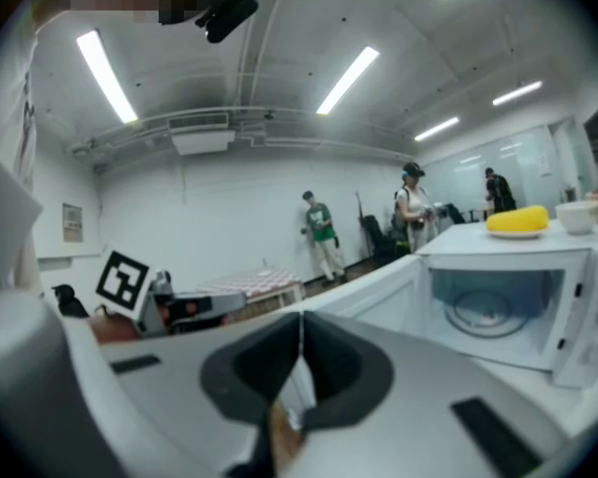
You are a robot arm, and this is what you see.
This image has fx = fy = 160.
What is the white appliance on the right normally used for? It is normally used for heating food.
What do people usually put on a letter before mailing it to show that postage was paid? A postage stamp
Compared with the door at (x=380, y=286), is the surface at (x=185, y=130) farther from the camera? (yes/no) yes
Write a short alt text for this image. Gripper's view of a bright room with an open appliance and people in the background.
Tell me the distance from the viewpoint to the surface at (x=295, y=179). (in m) 3.21
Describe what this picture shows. A wide fisheye view from a gripper shows a white room with a few people standing in the background, an open microwave on the right, and a table with a checkered cloth.
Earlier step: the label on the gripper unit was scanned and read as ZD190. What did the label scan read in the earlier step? ZD190
